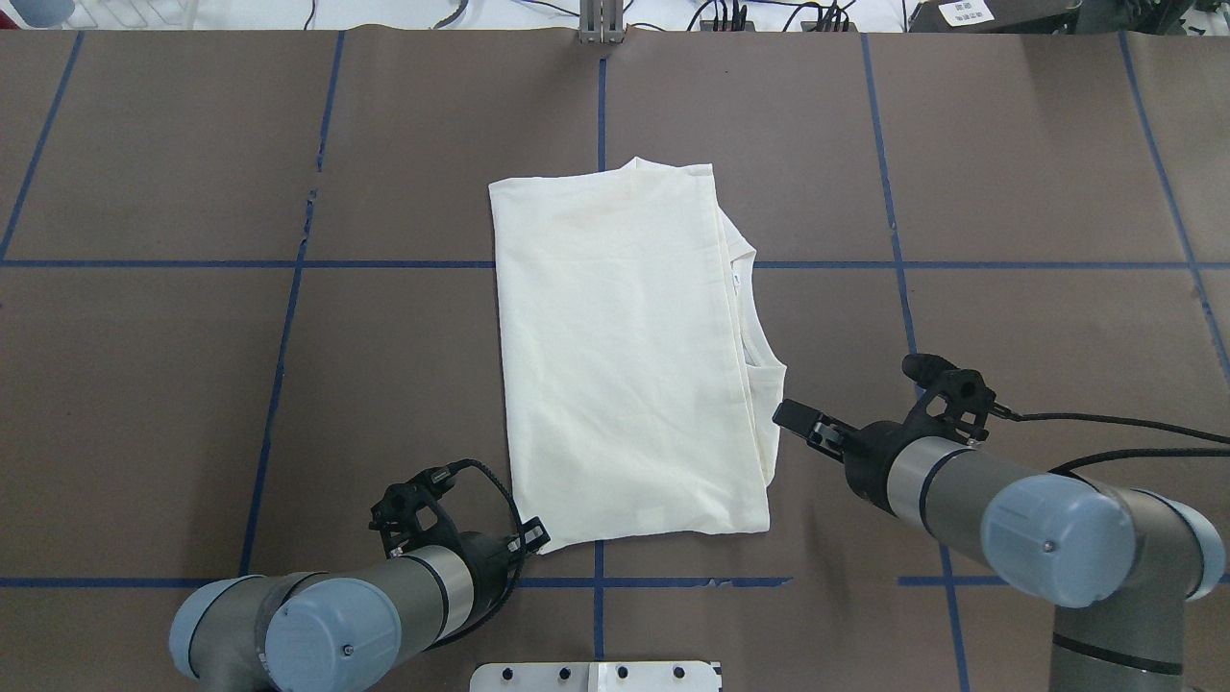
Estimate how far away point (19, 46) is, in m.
1.023
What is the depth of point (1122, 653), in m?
0.448
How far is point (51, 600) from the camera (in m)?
0.737
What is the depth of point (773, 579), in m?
0.761
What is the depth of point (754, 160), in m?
0.967
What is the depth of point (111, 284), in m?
0.887
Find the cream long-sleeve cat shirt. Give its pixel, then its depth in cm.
(643, 398), 82.3 cm
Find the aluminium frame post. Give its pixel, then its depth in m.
(601, 21), 0.990 m
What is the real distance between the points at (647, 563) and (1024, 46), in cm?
96.0
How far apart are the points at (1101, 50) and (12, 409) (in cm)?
159.0
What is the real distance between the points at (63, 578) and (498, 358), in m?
0.534
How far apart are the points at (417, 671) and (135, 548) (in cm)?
35.6
